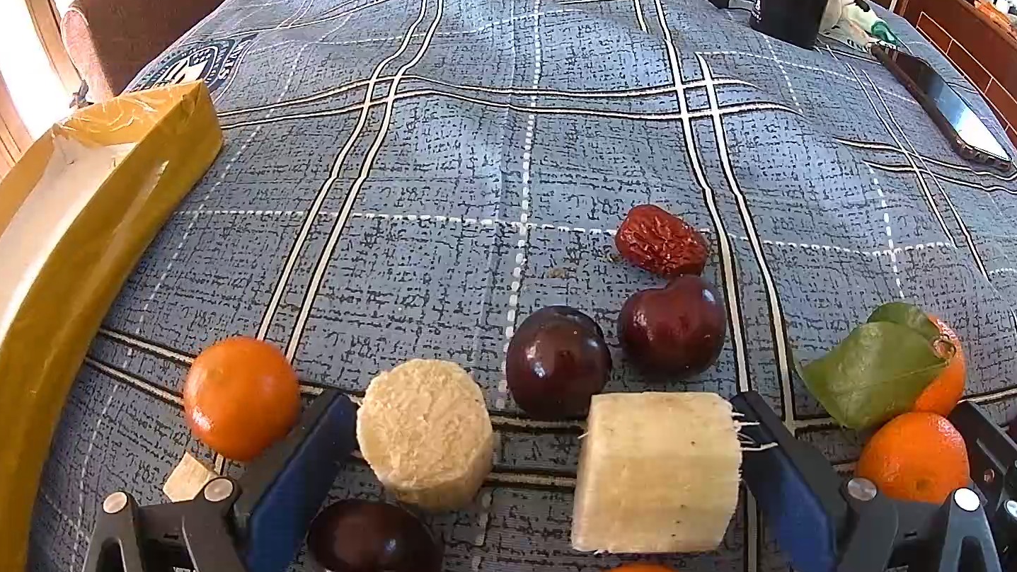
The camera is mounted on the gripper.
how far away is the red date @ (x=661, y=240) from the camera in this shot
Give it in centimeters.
12.8

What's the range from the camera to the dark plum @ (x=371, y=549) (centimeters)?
7.0

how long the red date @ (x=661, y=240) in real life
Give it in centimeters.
2.9

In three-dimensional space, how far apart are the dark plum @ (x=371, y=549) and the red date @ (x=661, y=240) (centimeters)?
11.2

